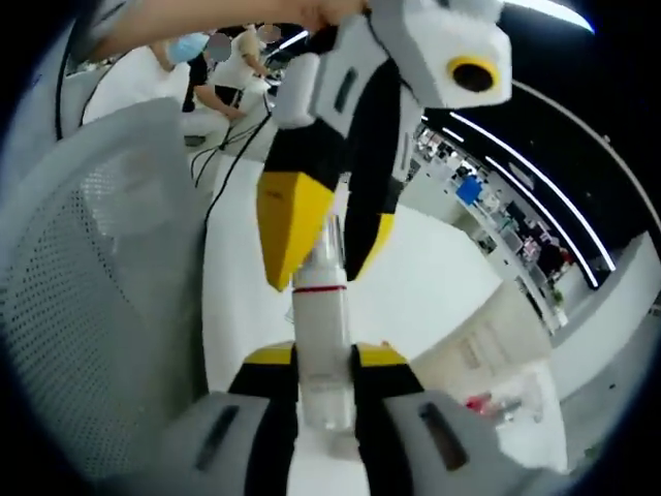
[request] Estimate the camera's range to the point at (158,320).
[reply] 14.7 cm
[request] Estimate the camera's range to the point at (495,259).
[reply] 176.6 cm
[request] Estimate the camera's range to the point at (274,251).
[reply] 8.2 cm
